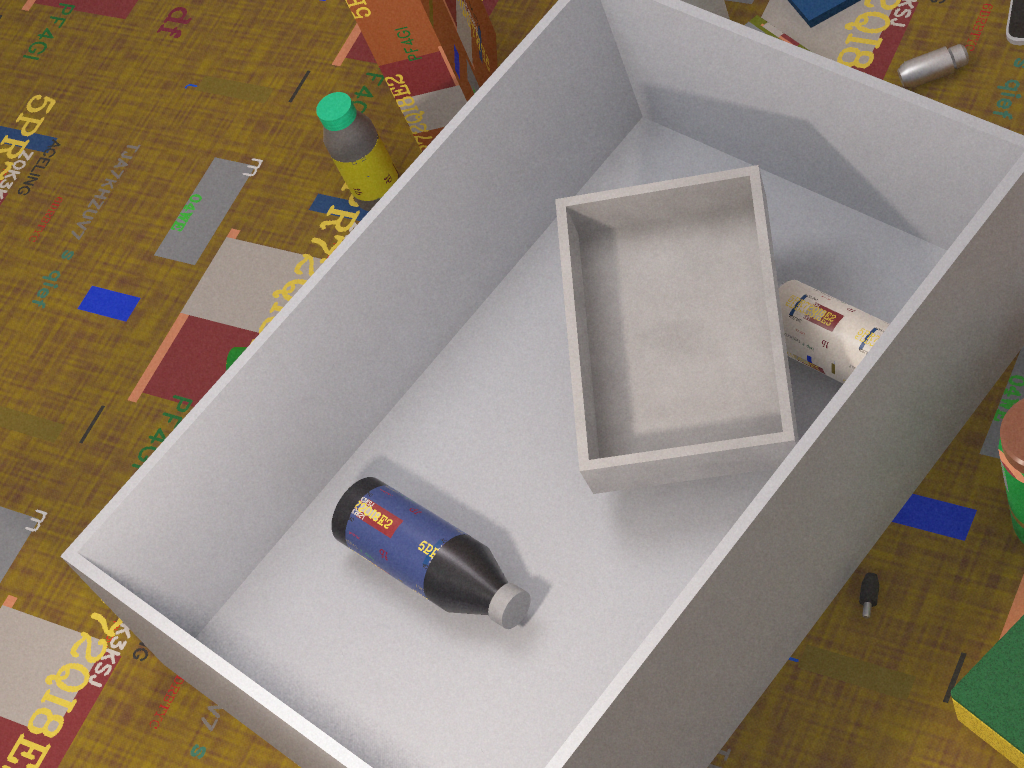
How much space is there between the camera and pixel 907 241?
1.57 m

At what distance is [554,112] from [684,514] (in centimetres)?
34.5

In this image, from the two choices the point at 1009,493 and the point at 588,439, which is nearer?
the point at 1009,493

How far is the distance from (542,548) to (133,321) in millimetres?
457

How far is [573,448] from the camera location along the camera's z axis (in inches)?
61.01

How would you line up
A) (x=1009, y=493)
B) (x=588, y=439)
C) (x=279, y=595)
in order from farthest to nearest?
(x=279, y=595)
(x=588, y=439)
(x=1009, y=493)

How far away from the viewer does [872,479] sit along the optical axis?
1.39 metres

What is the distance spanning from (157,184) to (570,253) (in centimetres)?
49.8

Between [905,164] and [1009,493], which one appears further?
[905,164]

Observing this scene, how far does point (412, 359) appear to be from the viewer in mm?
1613

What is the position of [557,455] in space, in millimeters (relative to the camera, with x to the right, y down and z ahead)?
(34, 54, 1550)

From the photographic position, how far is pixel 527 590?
1493 mm

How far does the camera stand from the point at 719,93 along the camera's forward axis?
1594mm

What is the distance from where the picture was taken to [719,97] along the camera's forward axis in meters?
1.60

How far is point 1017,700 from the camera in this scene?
4.267ft

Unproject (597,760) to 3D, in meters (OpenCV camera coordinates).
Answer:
(0.052, 0.228, 1.253)

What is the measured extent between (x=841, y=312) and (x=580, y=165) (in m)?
0.29
